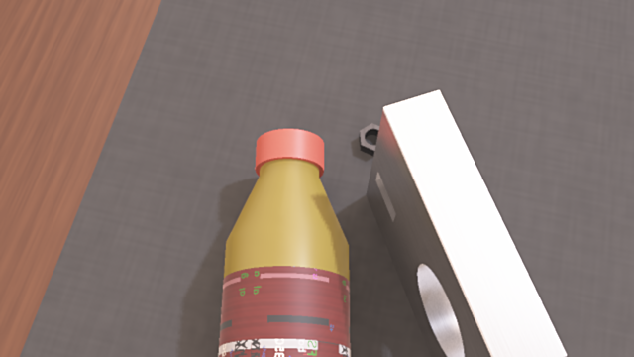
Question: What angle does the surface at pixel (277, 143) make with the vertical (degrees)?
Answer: 72

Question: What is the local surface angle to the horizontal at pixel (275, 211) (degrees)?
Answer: 24

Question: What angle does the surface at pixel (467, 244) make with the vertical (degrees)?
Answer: 90

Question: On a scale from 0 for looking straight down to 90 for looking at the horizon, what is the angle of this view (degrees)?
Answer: 23

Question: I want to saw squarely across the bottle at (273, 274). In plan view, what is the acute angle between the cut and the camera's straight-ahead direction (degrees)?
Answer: 89

